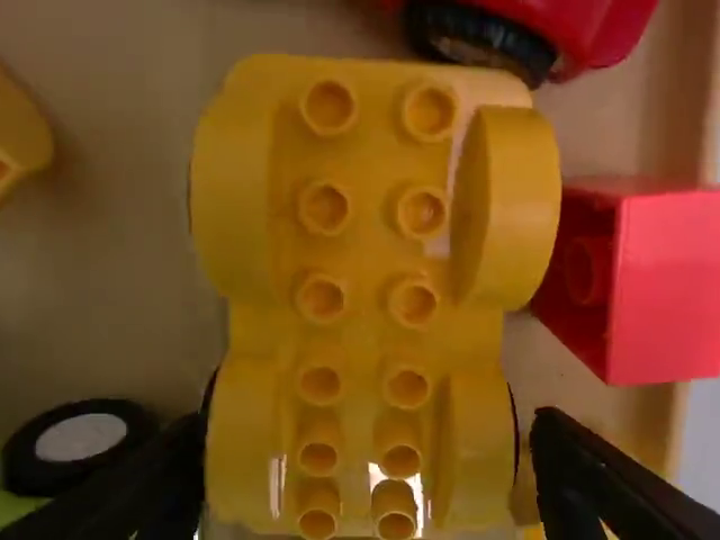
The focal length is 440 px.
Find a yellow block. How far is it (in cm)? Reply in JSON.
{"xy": [368, 241], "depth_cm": 7.3}
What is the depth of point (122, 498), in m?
0.062
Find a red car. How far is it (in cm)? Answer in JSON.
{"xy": [541, 39], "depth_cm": 6.7}
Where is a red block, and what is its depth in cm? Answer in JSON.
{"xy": [628, 295], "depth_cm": 6.9}
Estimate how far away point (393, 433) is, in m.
0.081
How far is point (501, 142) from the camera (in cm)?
6.5
